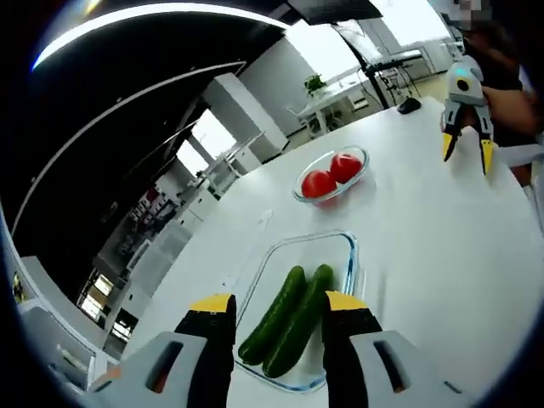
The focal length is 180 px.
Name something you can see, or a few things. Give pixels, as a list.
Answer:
- round clear glass bowl [360, 154]
- clear rectangular glass dish [350, 255]
- white table [442, 255]

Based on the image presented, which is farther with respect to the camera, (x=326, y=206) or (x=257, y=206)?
(x=257, y=206)

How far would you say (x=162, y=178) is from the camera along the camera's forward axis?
5.71 m

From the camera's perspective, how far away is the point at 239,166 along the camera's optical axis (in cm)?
282.9

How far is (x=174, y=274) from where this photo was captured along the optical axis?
66.0 cm

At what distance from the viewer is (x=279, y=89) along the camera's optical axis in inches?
158.33

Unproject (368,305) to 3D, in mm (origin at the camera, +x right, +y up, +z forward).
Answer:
(106, -116, 167)

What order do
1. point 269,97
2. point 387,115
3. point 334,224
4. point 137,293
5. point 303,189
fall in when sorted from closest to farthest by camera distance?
point 334,224 < point 303,189 < point 387,115 < point 137,293 < point 269,97

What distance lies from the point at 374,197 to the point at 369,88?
1980 mm

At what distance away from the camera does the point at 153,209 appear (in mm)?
5290

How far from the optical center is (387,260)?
19.3 cm

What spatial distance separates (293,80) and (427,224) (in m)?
4.78

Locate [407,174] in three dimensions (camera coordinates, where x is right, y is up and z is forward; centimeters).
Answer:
(23.9, 5.9, 26.4)

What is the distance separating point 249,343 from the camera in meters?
0.15

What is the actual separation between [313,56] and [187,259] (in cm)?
463.8

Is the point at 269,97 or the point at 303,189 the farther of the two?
the point at 269,97

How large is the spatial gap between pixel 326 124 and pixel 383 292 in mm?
2191

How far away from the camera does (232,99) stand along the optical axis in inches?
139.42
